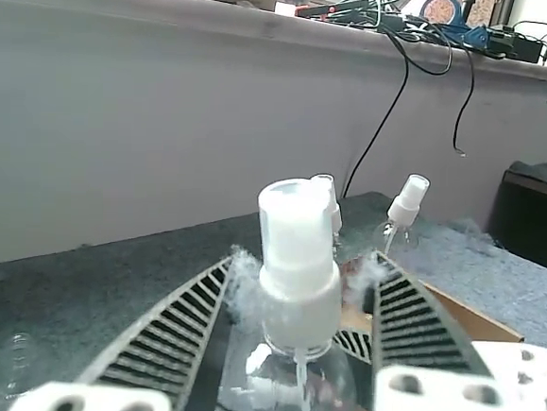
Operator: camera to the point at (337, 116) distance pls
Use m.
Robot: 0.666 meters
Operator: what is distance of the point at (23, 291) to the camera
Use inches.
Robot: 15.3 inches
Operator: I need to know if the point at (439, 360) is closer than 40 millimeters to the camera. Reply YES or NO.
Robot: NO
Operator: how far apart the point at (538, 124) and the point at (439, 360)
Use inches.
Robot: 53.6 inches
